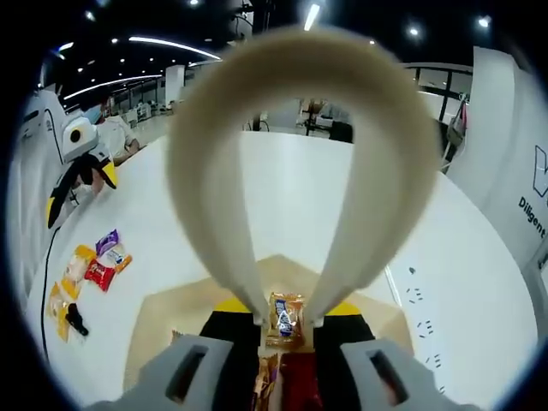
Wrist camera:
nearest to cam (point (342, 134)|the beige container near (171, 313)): beige container near (171, 313)
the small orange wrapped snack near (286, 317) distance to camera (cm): 11
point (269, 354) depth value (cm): 9
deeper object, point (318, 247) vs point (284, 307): point (318, 247)
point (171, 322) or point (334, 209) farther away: point (334, 209)
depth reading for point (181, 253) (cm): 16
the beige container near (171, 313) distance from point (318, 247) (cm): 16
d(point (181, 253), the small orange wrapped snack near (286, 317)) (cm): 12
